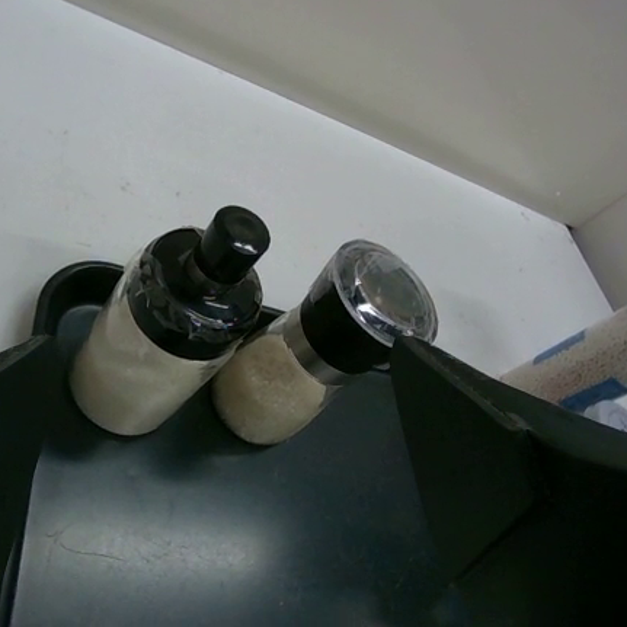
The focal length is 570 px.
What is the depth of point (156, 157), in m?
0.447
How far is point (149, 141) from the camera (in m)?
0.454
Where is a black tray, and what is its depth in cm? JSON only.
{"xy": [182, 524], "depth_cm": 29.4}
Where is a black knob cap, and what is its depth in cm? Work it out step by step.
Pixel: (237, 237)
Endpoints: (212, 278), (253, 213)
Size in pixels = sqrt((253 - 212)^2 + (278 - 213)^2) = 77 px
Physical size: about 3.1 cm
Distance = focal length * physical size / size in pixels = 570 * 3.1 / 77 = 22.9 cm
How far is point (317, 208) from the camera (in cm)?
52.1
